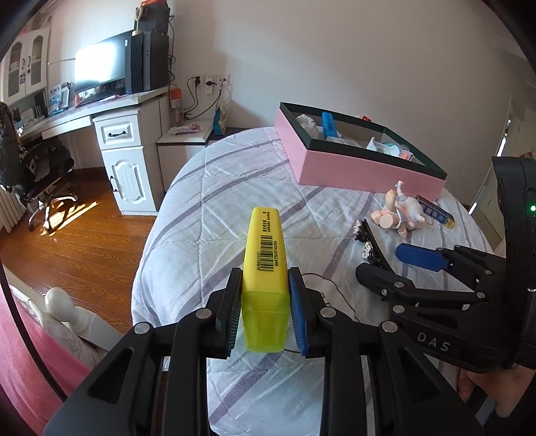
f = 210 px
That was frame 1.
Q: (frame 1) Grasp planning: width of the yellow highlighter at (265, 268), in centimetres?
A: Roughly 2.5 cm.
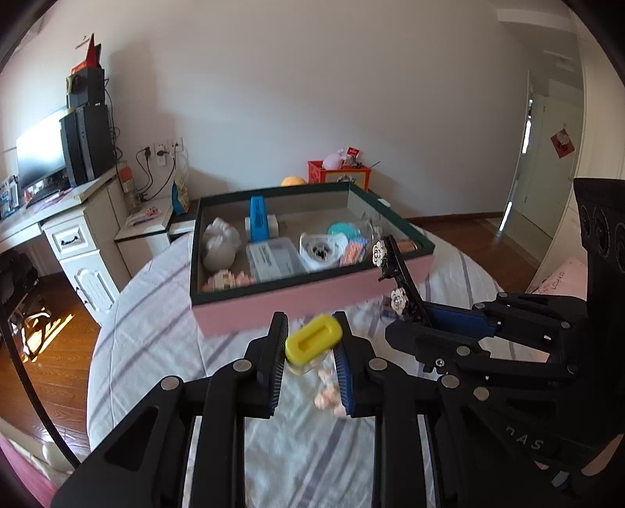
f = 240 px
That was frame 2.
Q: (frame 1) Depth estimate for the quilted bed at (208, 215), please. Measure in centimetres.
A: It's 18.0 cm away.
